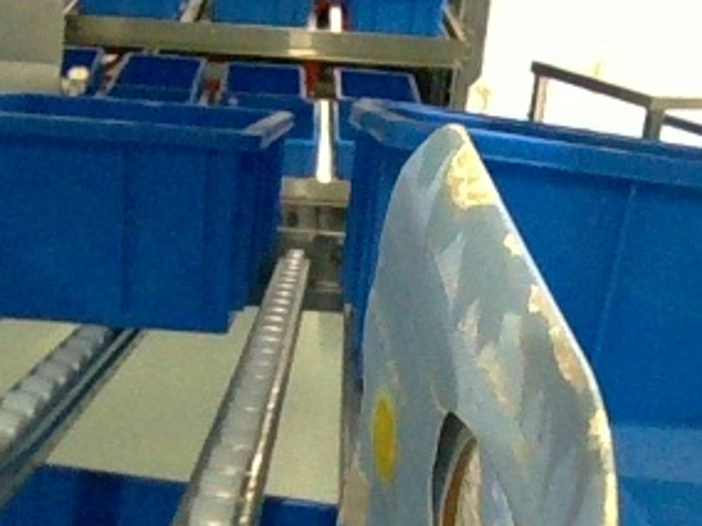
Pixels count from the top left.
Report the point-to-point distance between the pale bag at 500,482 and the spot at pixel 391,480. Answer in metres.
0.045 meters
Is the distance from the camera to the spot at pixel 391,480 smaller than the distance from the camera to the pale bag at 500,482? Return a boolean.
False
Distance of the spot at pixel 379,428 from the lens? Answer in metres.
0.138 meters
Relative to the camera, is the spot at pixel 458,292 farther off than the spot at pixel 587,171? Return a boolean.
False
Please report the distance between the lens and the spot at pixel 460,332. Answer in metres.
0.100 meters
